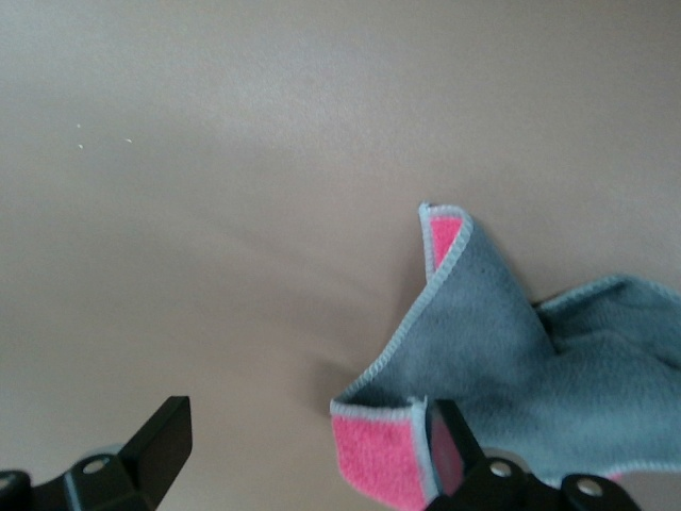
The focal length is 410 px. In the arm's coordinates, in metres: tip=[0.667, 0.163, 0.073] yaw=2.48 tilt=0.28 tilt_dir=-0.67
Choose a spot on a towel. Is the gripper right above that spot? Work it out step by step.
Towel: pixel (566, 382)
Where the gripper would land: (357, 348)
Gap right in the image ≈ 0.098 m
Gap up in the image ≈ 0.006 m, after correcting for the viewing angle (in raw pixels, the point is below the landing spot)
Image right, in the arm's axes = (cos(yaw), sin(yaw)) = (cos(2.48), sin(2.48)) = (-0.789, 0.614)
Image up, in the arm's axes = (-sin(yaw), cos(yaw)) = (-0.614, -0.789)
Move = gap right × image right + gap up × image up = 0.098 × (-0.789, 0.614) + 0.006 × (-0.614, -0.789) = (-0.081, 0.055) m
New position = tip + move = (0.667, 0.163) + (-0.081, 0.055) = (0.586, 0.218) m
Distance to move = √((-0.081)² + 0.055²) = 0.098 m
Lined up (within 0.02 m)? 0.098 ≥ 0.02, so no
